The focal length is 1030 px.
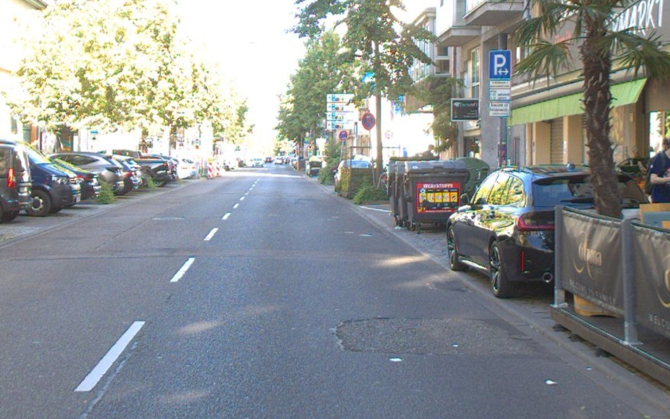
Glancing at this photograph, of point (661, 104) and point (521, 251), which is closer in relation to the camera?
point (521, 251)

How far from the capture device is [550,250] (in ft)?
36.4

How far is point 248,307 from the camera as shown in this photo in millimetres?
10845

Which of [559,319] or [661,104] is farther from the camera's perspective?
[661,104]

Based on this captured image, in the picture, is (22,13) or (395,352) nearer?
(395,352)

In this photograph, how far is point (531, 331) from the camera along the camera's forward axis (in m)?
9.84

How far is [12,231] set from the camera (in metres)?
21.9

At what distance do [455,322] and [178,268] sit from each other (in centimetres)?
545

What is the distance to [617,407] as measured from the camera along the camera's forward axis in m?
6.78

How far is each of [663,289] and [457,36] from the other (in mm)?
31264

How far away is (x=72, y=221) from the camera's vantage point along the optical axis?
25.5 meters

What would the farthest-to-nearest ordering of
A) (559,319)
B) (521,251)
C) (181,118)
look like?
(181,118) > (521,251) > (559,319)

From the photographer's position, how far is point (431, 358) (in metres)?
8.38

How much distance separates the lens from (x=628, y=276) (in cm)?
810

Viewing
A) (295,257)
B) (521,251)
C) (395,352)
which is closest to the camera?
(395,352)

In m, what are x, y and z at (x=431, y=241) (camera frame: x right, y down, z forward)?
(1.84, 0.56, 19.73)

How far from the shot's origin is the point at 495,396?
7067 mm

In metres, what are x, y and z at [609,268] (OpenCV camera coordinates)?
(2.25, 0.46, 8.57)

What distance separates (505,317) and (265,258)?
5.89 m

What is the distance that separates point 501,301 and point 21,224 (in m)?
15.4

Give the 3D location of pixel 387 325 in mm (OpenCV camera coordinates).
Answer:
(498, 1048, 9917)

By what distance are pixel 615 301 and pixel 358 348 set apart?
212cm

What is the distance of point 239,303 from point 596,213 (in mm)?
3867
